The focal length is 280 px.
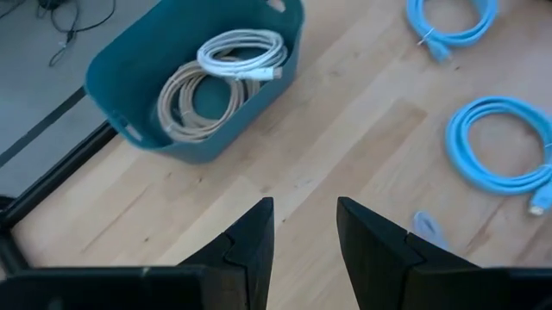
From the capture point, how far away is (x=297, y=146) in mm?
415

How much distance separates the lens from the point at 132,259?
0.391 meters

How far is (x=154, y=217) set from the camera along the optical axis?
1.333ft

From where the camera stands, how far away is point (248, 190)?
40.3 cm

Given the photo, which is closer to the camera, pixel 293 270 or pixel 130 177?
pixel 293 270

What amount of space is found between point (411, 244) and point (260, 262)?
38 mm

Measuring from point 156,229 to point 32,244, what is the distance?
198 mm

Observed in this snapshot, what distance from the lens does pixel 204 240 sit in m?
0.387

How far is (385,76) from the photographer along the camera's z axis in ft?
1.423

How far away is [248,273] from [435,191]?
37.7 cm

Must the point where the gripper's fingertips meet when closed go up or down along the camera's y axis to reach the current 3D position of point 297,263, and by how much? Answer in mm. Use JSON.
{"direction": "down", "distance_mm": 119}

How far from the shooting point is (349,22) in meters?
0.475

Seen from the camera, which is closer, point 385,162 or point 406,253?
point 406,253

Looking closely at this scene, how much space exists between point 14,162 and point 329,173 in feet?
6.008

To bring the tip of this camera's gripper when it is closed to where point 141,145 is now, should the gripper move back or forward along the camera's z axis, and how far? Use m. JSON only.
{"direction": "forward", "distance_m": 0.209}

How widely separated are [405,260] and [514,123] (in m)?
0.449

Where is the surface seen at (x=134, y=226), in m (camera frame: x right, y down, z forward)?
(-0.211, 0.100, 0.406)

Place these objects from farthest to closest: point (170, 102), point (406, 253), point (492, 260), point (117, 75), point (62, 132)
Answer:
point (62, 132), point (170, 102), point (117, 75), point (492, 260), point (406, 253)

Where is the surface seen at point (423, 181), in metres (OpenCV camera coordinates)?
(0.196, 0.032, 0.376)

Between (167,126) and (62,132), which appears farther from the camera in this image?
(62,132)

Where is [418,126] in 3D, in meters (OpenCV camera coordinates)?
(0.203, -0.046, 0.401)

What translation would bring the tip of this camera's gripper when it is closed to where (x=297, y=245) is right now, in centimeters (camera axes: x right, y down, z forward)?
(1.6, 9.8, 26.0)

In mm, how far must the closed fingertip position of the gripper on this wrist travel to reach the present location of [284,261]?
282

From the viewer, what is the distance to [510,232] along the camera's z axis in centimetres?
34.3

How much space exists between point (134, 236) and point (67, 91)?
1.615 metres

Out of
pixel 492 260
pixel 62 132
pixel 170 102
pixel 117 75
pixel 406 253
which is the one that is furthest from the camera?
pixel 62 132

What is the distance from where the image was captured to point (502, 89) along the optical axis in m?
0.403
